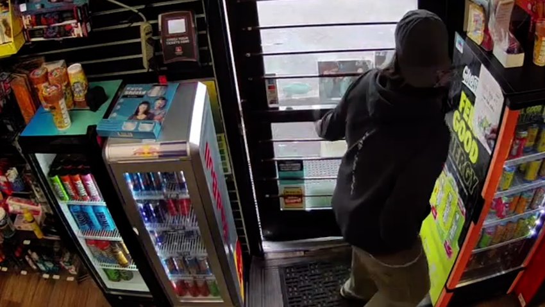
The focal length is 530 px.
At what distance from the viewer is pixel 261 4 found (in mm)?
2318

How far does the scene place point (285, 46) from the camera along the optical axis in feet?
8.01

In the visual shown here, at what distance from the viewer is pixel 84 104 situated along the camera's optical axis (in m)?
2.27

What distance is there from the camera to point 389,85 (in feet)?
5.90

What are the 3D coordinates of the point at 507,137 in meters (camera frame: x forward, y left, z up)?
(2.02, -0.90, 0.06)

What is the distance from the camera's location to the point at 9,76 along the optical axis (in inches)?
92.4

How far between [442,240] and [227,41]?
153 cm

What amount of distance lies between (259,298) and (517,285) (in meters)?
1.47

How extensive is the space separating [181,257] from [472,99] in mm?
1554

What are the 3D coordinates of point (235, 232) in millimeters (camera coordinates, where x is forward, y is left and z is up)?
(2955, 207, -444)

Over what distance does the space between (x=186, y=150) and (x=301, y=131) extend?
3.13ft

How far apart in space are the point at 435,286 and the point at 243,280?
1091 millimetres

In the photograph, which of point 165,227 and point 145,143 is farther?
point 165,227

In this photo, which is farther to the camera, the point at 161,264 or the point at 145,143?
the point at 161,264

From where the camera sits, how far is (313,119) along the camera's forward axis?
8.77 feet

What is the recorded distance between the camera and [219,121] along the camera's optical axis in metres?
2.56

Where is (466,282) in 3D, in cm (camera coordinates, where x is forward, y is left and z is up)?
(282, -104, -69)

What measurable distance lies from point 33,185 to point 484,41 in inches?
91.6

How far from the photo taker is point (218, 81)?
2404mm

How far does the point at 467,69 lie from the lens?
7.47 ft
